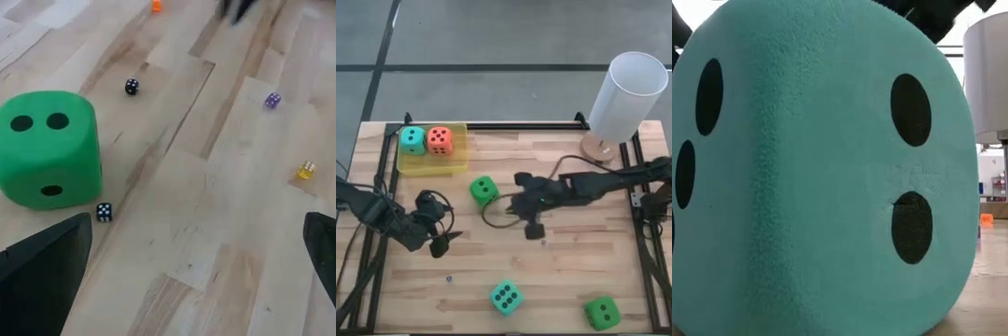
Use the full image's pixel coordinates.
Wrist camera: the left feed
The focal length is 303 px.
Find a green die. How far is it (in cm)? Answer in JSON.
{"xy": [46, 148], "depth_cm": 22.4}
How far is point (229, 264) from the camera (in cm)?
27.1
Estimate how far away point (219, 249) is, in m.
0.278
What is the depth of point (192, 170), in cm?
32.0
